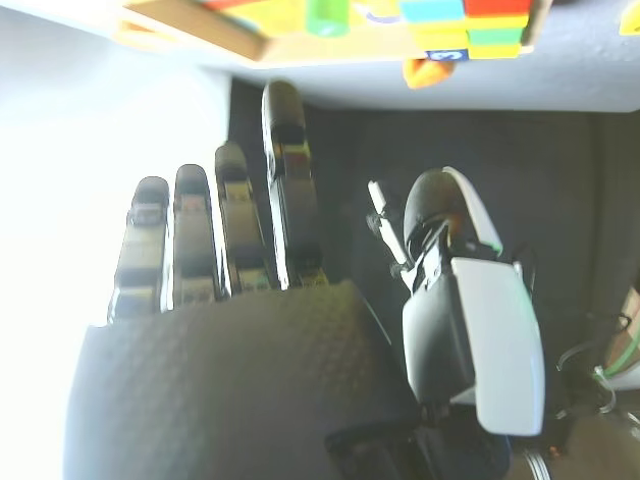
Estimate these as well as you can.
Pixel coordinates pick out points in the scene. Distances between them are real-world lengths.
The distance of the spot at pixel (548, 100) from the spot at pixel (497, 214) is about 10.7 inches.
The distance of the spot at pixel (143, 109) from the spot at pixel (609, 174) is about 34.3 inches.
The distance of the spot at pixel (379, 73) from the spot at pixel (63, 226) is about 17.7 inches.
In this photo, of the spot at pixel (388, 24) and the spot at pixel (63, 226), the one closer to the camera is the spot at pixel (388, 24).
